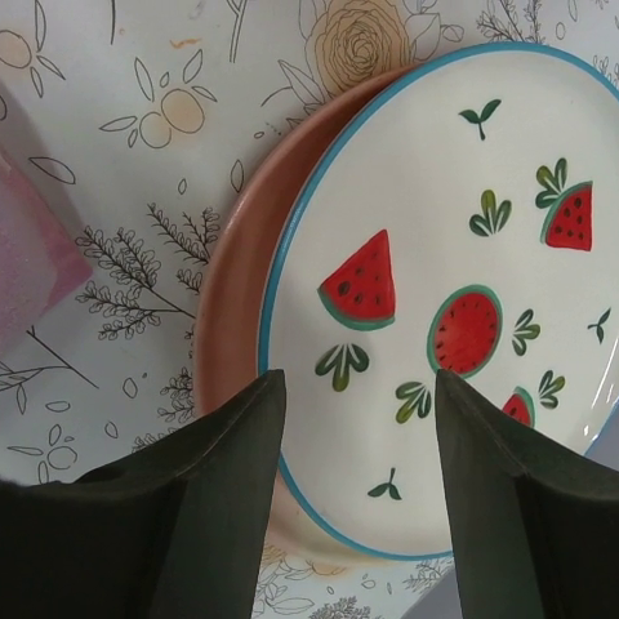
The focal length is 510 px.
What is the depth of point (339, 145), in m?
0.150
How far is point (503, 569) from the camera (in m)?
0.074
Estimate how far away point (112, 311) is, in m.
0.154
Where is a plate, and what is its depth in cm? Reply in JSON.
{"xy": [472, 232], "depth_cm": 19.5}
